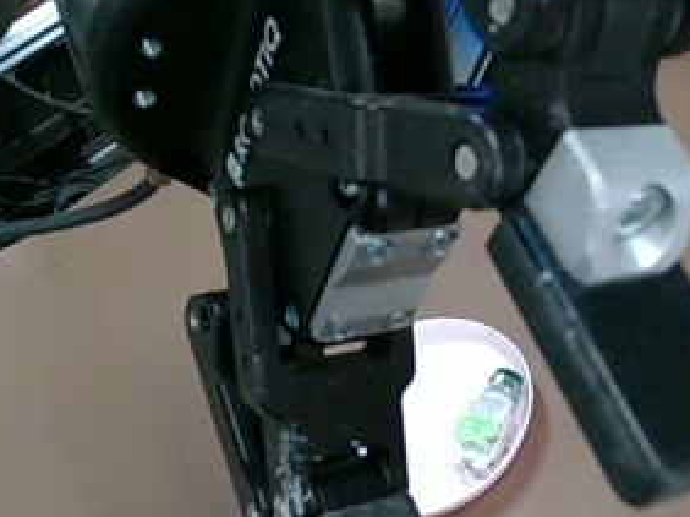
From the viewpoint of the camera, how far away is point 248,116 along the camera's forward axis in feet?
0.699

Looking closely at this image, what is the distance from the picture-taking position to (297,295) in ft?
0.761

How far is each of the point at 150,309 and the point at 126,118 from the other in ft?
2.453

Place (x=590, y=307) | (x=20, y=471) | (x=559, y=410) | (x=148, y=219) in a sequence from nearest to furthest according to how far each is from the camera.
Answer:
(x=590, y=307)
(x=559, y=410)
(x=20, y=471)
(x=148, y=219)

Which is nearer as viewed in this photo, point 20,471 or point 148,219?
point 20,471

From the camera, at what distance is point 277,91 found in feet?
0.658

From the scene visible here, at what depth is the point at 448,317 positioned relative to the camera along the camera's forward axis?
788 millimetres

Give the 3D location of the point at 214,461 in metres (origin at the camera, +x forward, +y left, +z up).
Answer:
(0.776, 0.105, -0.166)

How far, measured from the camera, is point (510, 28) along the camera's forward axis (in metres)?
0.143

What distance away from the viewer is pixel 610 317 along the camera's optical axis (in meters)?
0.141

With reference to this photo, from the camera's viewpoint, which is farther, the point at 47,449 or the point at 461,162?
the point at 47,449

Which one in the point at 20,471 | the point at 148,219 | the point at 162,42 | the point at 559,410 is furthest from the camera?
the point at 148,219

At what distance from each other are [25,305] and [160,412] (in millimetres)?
274

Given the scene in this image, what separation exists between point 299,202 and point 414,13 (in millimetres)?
49

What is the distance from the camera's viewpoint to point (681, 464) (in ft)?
0.426

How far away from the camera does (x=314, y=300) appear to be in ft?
0.743

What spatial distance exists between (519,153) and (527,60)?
1.4 cm

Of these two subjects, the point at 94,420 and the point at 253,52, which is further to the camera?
the point at 94,420

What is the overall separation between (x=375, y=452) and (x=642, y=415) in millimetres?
149

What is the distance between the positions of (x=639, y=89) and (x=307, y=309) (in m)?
0.107

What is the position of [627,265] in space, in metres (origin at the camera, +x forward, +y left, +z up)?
(0.143, -0.044, -0.001)

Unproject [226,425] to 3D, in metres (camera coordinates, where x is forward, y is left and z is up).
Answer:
(0.287, 0.035, -0.050)

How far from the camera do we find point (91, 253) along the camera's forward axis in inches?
41.55
